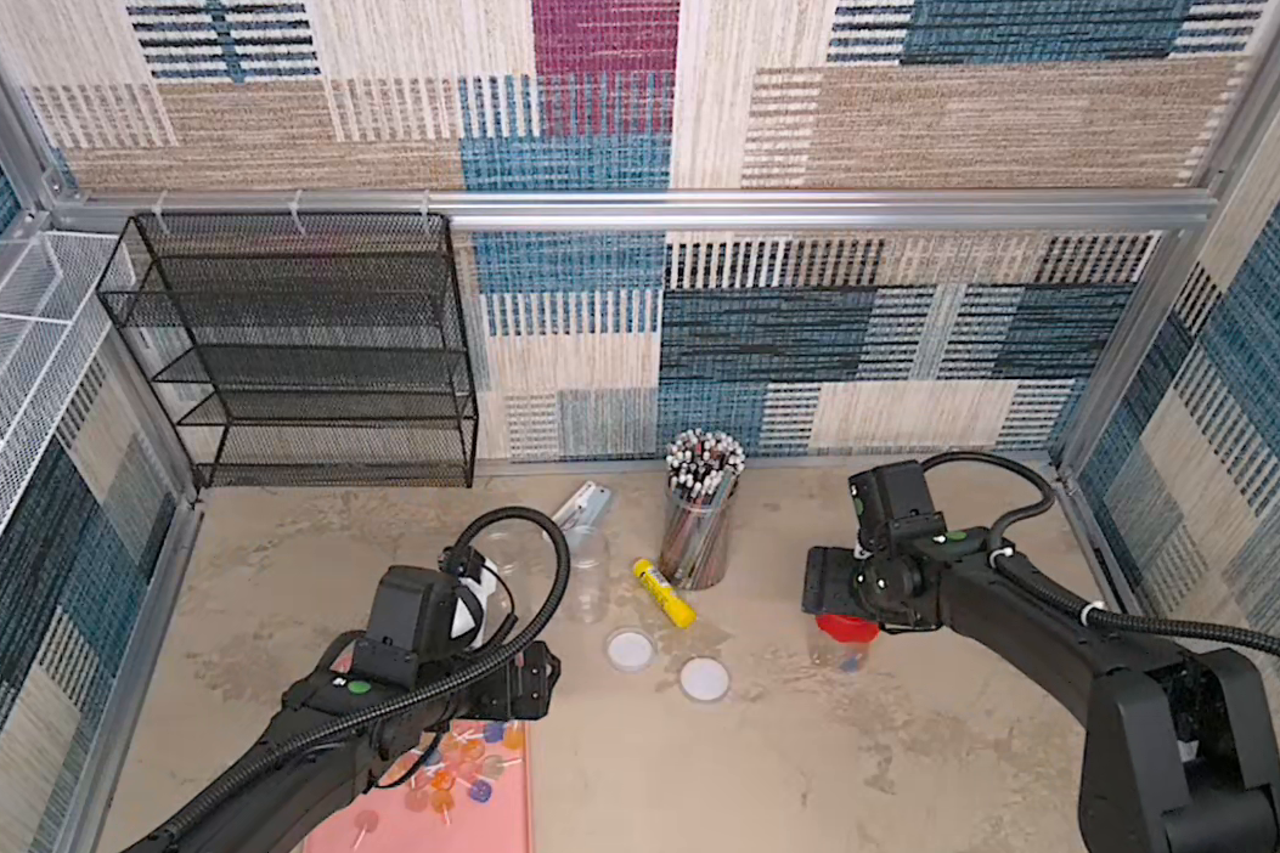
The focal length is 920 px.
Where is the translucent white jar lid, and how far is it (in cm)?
(631, 651), 104.6 cm
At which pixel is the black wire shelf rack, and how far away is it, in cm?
(285, 349), 112.6 cm
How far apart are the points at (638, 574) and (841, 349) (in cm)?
38.1
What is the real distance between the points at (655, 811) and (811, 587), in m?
0.27
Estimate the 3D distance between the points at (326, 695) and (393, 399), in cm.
62.9
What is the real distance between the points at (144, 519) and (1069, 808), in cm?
112.6
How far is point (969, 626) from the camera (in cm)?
67.9
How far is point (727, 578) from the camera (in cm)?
111.0
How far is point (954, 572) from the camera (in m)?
0.68
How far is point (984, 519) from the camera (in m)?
0.73
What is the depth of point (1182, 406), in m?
1.04
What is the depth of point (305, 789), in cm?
54.9
